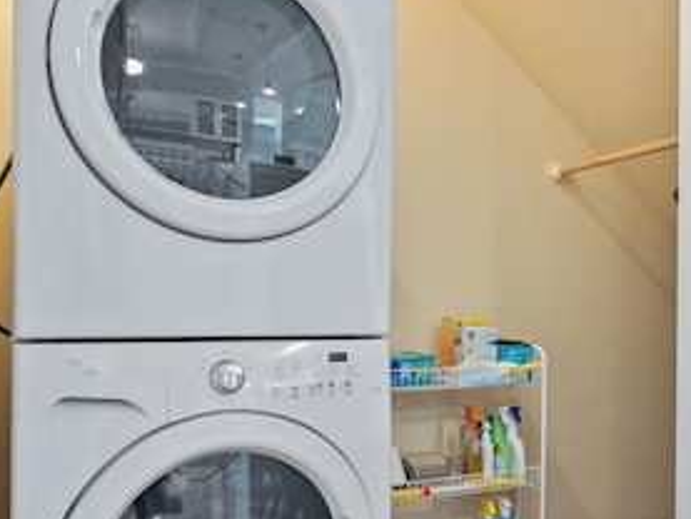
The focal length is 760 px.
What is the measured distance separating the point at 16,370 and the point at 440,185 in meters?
1.50

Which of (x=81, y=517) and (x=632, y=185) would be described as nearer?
(x=81, y=517)

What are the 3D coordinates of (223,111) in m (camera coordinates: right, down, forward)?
(-0.21, -0.26, 1.44)

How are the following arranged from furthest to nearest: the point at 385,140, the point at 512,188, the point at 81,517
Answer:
the point at 512,188, the point at 385,140, the point at 81,517

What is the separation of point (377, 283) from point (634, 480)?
71.0 inches

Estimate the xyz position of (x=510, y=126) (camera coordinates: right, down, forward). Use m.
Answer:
(0.57, -0.46, 2.58)

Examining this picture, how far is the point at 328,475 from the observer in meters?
1.40

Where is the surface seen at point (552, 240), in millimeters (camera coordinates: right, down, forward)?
(742, -66, 2637)

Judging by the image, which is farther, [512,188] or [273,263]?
[512,188]

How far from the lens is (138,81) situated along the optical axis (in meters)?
1.40

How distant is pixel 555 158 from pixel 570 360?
0.73 metres

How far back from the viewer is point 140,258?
135 centimetres

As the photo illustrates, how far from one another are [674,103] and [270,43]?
4.57 feet

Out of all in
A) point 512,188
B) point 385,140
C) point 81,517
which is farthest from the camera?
point 512,188

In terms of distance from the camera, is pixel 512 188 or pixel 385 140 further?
pixel 512 188

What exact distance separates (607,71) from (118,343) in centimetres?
172

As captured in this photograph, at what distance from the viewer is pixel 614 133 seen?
2.57 metres

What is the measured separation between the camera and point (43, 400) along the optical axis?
128 cm

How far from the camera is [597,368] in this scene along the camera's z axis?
2.70 metres

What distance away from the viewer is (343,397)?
1.44m

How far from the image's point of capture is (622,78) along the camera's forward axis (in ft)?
7.60

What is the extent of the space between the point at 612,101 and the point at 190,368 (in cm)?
172

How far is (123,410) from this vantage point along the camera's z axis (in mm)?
1311
